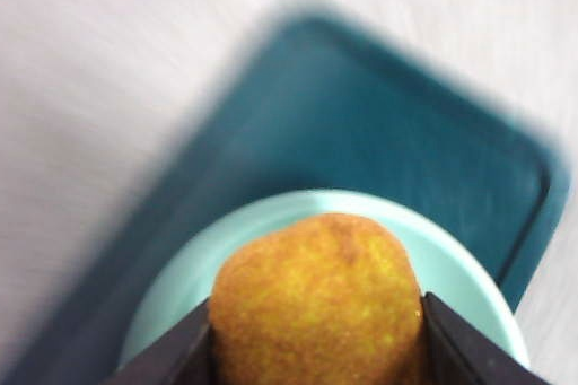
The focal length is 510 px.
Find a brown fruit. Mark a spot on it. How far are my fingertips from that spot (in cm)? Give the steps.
Where the fingertips would meet: at (327, 310), depth ≈ 12.3 cm
Brown fruit: at (316, 311), depth ≈ 9.6 cm
Forward = object depth - fingertip depth = 9.6 - 12.3 = -2.7 cm
Right of the fingertips ≈ -0.2 cm
Down from the fingertips ≈ -0.6 cm
Distance = sqrt(forward^2 + right^2 + down^2) = sqrt((-2.7)^2 + (-0.2)^2 + (-0.6)^2) = 2.8 cm
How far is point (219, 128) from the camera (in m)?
0.234
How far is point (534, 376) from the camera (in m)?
0.084
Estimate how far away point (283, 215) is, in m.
0.167
